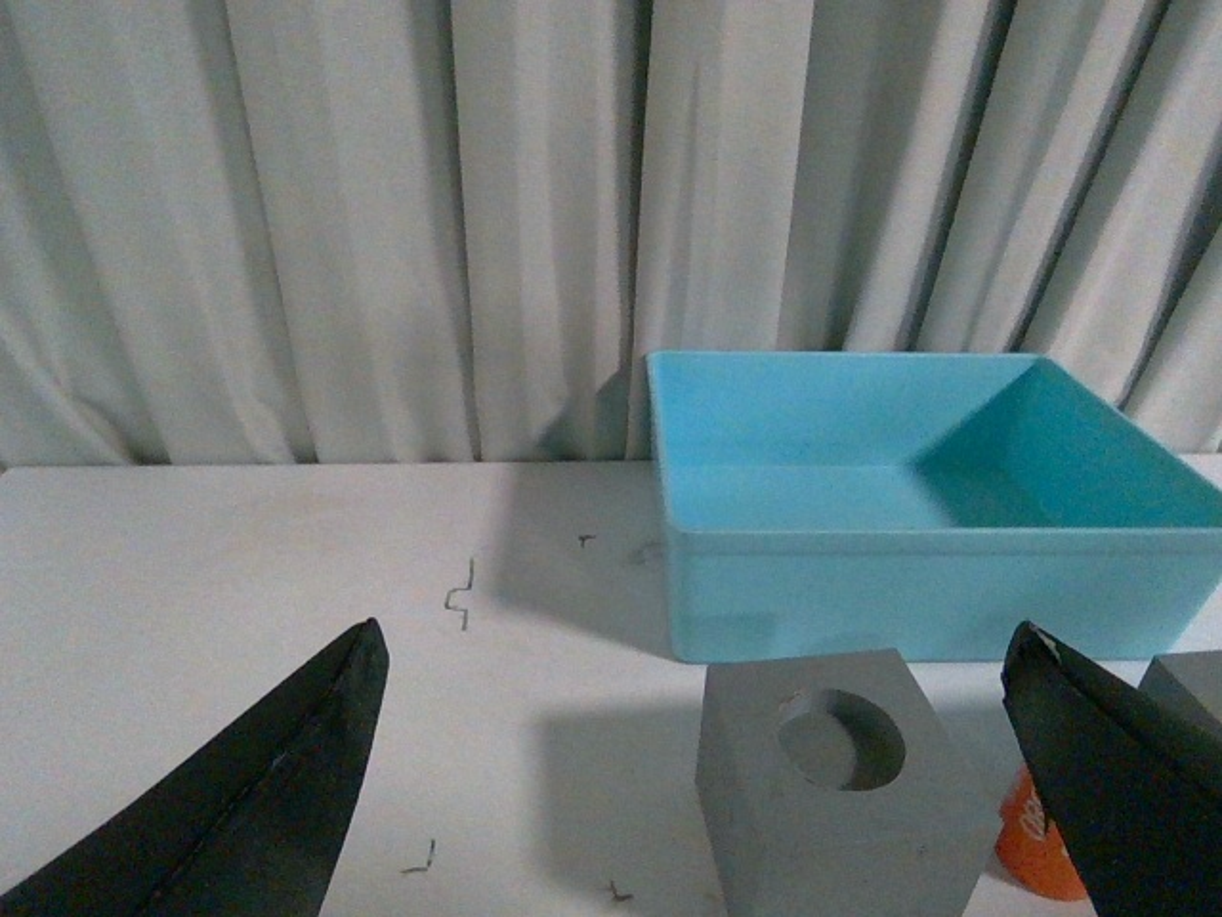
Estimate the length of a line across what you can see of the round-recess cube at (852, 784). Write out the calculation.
Physical size ≈ 12.3 cm
Edge pixels: (697, 784), (982, 784)
Apparent size = 982 - 697 = 285 px
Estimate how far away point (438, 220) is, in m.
0.523
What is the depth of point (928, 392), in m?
0.601
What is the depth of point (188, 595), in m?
0.495
